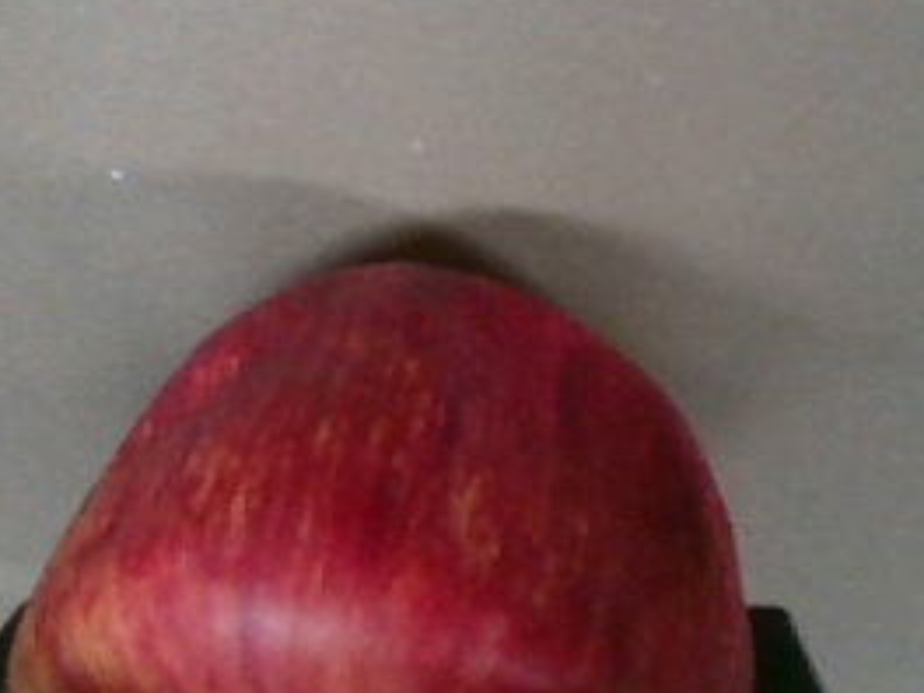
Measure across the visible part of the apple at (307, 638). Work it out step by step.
Real size: about 6.6 cm
Edges: (15, 638), (747, 638)
Size in the image = 747 - 15 = 732 px
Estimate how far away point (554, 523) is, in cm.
11.8
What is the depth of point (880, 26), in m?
0.14
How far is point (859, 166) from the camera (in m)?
0.15
